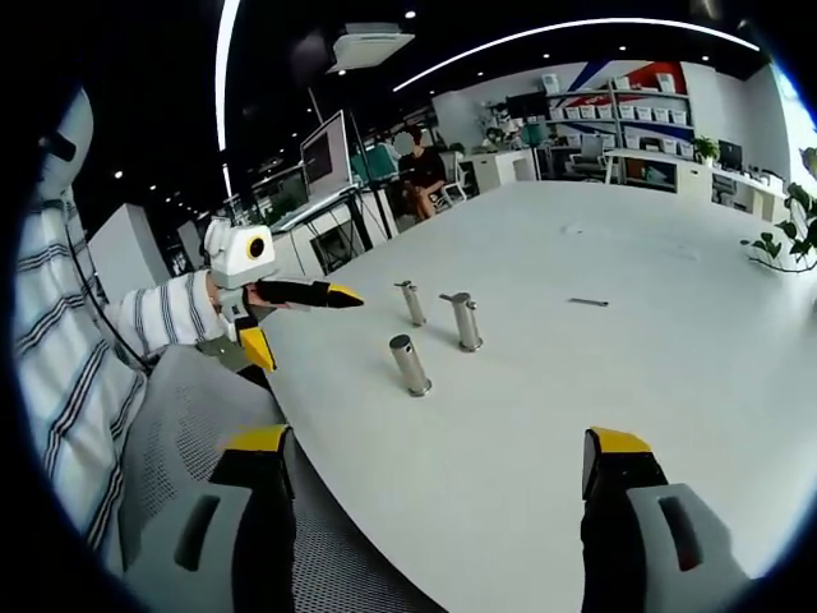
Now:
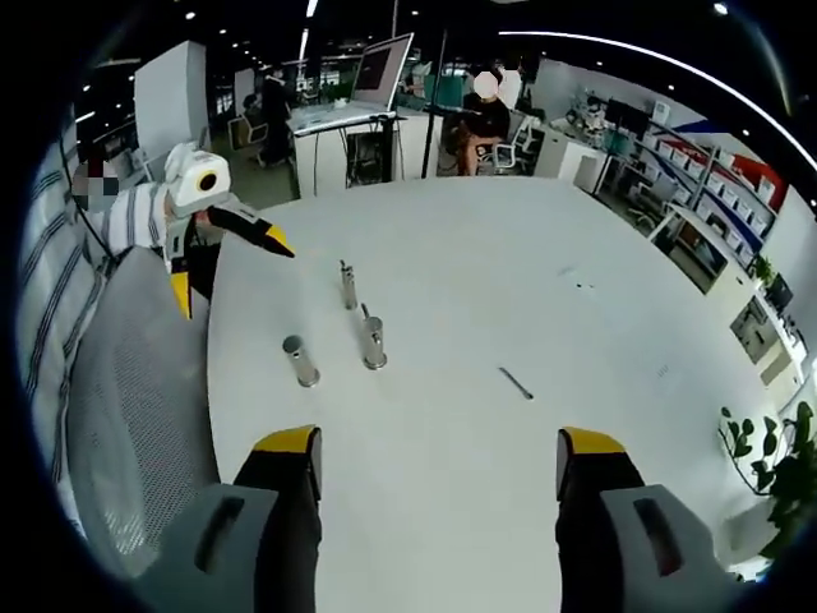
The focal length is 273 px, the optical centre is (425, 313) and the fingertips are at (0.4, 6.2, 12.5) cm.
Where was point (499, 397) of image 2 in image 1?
[585, 316]
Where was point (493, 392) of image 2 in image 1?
[578, 315]
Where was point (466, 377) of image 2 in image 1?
[550, 317]
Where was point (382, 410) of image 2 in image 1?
[503, 374]
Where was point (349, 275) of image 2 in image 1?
[410, 288]
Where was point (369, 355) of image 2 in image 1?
[465, 339]
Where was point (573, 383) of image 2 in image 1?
[627, 282]
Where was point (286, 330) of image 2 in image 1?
[372, 364]
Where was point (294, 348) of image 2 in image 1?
[404, 343]
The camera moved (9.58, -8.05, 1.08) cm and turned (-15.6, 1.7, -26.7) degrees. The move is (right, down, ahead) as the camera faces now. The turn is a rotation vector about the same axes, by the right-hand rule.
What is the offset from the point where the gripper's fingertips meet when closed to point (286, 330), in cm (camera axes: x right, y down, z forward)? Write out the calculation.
Match in image 1: (372, 364)
Lens distortion: too large to triangulate
Depth ≈ 30.7 cm
Right of the camera ≈ -17.3 cm
Down from the camera ≈ 2.0 cm
From the fingertips = (right, down, depth) − fingertips = (-17.3, 2.0, 30.7) − (0.4, 6.2, 12.5) = (-17.7, -4.2, 18.2) cm
Between the fingers? no
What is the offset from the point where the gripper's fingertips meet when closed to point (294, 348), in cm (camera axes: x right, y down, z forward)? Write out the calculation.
Match in image 1: (404, 343)
Lens distortion: too large to triangulate
Depth ≈ 21.8 cm
Right of the camera ≈ -11.5 cm
Down from the camera ≈ 3.0 cm
From the fingertips = (right, down, depth) − fingertips = (-11.5, 3.0, 21.8) − (0.4, 6.2, 12.5) = (-11.9, -3.2, 9.3) cm
Between the fingers? no
